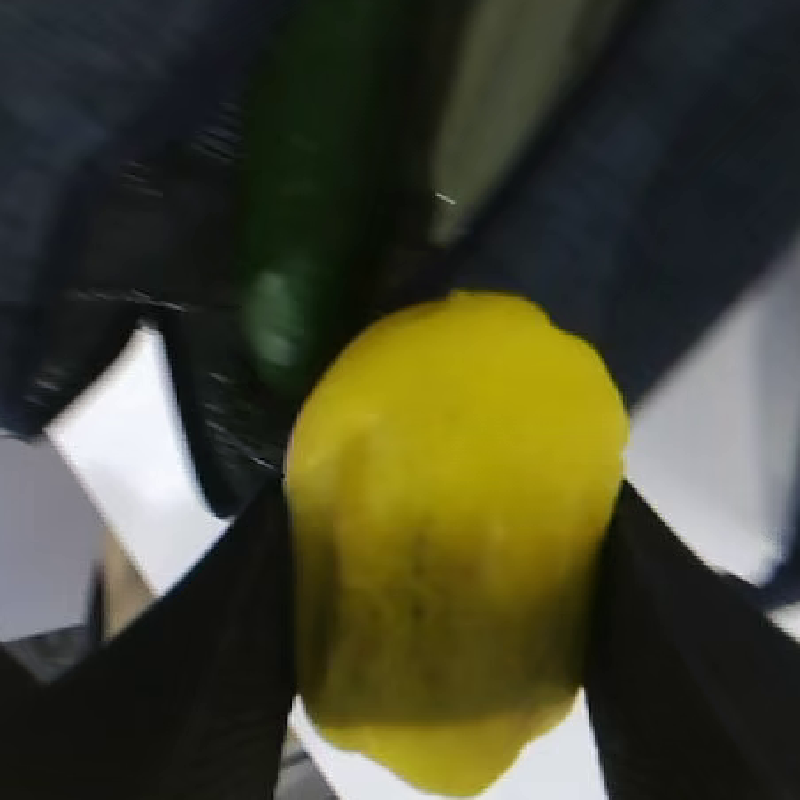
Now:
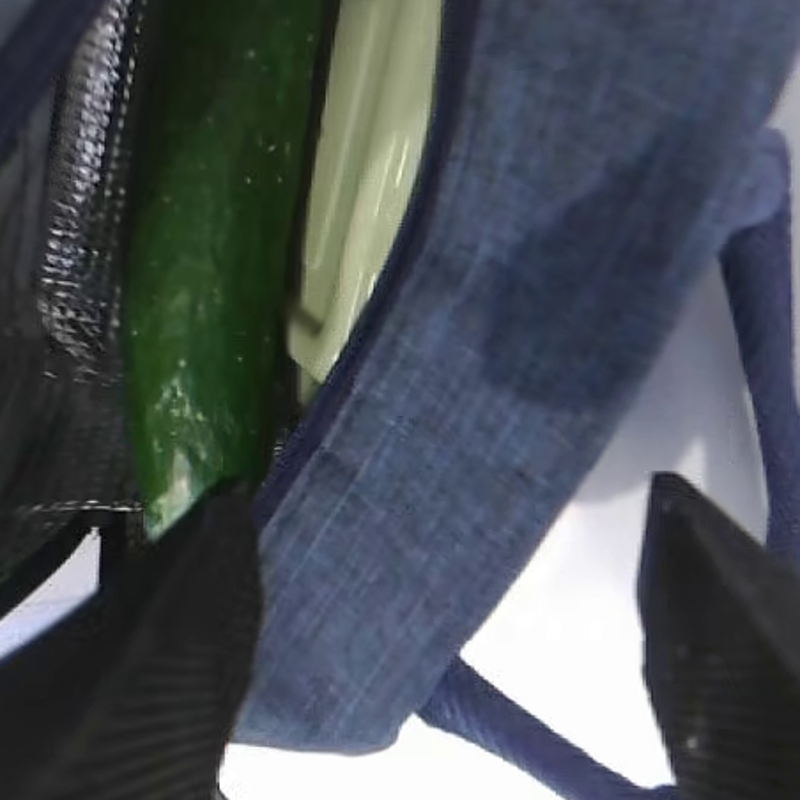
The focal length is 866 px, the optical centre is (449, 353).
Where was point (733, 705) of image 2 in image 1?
on the gripper
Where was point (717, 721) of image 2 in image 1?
on the gripper
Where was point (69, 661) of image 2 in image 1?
on the gripper
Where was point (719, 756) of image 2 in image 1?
on the gripper
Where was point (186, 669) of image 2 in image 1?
on the gripper
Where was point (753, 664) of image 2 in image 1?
on the gripper
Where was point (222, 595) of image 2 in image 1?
on the gripper
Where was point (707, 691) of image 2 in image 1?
on the gripper
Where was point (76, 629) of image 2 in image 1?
on the gripper
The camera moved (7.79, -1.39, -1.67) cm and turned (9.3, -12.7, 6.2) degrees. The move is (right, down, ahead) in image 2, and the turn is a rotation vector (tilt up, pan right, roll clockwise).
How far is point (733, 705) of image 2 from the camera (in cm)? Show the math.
Match in image 1: it moves with the camera, so can't triangulate
Depth by eye ≈ 8.5 cm
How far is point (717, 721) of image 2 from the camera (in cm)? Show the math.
Match in image 1: it moves with the camera, so can't triangulate
Depth by eye ≈ 9.0 cm
